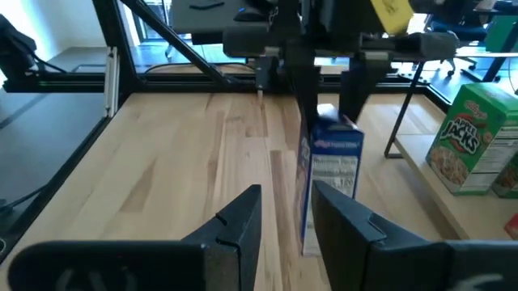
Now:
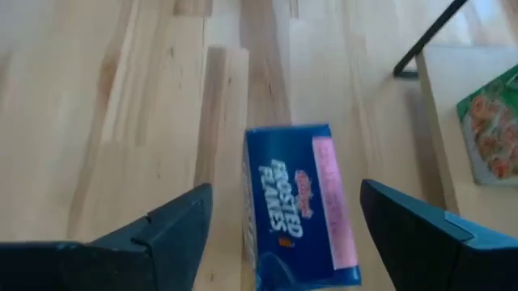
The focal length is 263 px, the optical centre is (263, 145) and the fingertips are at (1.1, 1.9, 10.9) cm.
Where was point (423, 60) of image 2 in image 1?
[398, 141]
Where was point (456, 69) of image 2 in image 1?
[417, 144]
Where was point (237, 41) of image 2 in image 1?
[286, 147]
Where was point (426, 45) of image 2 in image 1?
[397, 134]
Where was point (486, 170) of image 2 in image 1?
[452, 184]
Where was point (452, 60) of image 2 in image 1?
[414, 140]
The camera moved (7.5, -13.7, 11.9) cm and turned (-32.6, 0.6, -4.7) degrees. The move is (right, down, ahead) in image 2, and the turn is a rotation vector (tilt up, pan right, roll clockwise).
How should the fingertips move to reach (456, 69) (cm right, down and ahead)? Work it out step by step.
Same point in image 1: (417, 144)
Lens distortion: small
With the camera's turn undone = (417, 144) rotated by (32.6, -0.6, 4.7) degrees = (446, -7)
Disparity in y = -7 − 69 = -76 px
Pixels from centre = -7 − 145 = -152 px
Depth = (focal length × move down − pixels from centre × move ahead) / disparity = (263 × (-13.7) − (-152) × 11.9) / (-76) = (-3603.1 − (-1808.8)) / (-76) = -1794.3 / (-76) = 23.6 cm
Right of the camera ≈ 17.5 cm
Down from the camera ≈ -6.9 cm
Offset = (right, down, depth) − fingertips = (17.5, -6.9, 23.6) − (1.1, 1.9, 10.9) = (16.4, -8.8, 12.7) cm
Would closing now pinch that exact spot? no
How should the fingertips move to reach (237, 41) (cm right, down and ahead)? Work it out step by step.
Same point in image 1: (286, 147)
Lens distortion: small
With the camera's turn undone = (286, 147) rotated by (32.6, -0.6, 4.7) degrees = (294, -18)
Disparity in y = -18 − 41 = -59 px
Pixels from centre = -18 − 145 = -163 px
Depth = (focal length × move down − pixels from centre × move ahead) / disparity = (263 × (-13.7) − (-163) × 11.9) / (-59) = (-3603.1 − (-1939.7)) / (-59) = -1663.4 / (-59) = 28.2 cm
Right of the camera = (x − centre x) × depth / focal length = (237 − 263) × 28.2 / 263 = -2.8 cm
Down from the camera = (y − centre y) × depth / focal length = (41 − 145) × 28.2 / 263 = -11.2 cm
Offset = (right, down, depth) − fingertips = (-2.8, -11.2, 28.2) − (1.1, 1.9, 10.9) = (-3.9, -13.1, 17.3) cm
Would closing now pinch that exact spot? no
